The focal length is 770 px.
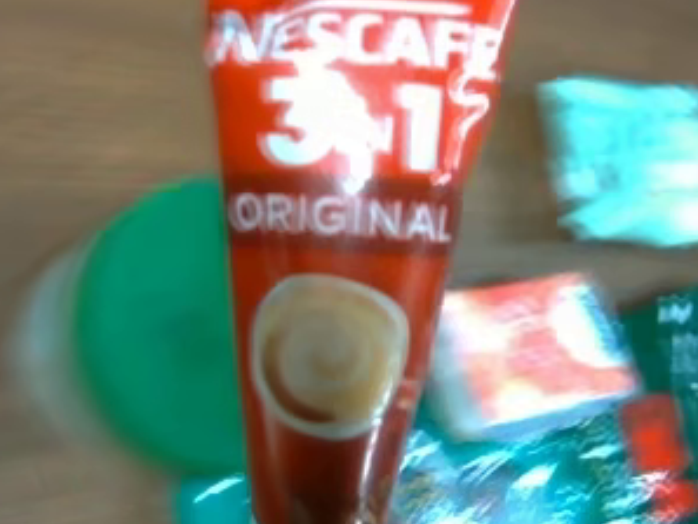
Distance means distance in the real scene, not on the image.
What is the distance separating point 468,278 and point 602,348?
2.34 inches

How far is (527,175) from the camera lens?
1.129 feet

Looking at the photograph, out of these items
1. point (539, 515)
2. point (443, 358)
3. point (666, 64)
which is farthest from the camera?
point (666, 64)

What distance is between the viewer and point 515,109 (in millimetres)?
347

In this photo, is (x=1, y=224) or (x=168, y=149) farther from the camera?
(x=168, y=149)

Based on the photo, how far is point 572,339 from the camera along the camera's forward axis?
0.29 meters

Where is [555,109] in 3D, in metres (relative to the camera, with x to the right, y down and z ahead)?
(0.095, -0.070, 0.360)

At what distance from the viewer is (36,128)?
235 mm

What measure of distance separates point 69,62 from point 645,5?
0.30m

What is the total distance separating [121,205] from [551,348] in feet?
0.53

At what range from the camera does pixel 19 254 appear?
225 millimetres

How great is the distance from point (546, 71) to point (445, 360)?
6.52 inches

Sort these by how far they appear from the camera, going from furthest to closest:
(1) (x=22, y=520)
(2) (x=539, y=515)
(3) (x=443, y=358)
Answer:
(2) (x=539, y=515)
(3) (x=443, y=358)
(1) (x=22, y=520)

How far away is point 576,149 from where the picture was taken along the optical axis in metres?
0.35

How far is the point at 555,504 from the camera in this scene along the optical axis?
300mm

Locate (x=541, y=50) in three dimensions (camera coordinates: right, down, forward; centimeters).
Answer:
(8.9, -9.7, 36.2)

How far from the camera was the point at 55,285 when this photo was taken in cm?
22.9

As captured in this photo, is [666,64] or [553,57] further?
[666,64]

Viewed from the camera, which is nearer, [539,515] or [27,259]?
[27,259]

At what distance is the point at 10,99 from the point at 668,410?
0.30 m

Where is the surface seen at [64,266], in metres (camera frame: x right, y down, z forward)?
(-0.087, 0.002, 0.232)

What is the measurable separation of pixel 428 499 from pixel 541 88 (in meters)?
0.20

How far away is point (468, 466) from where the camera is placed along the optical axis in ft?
0.91
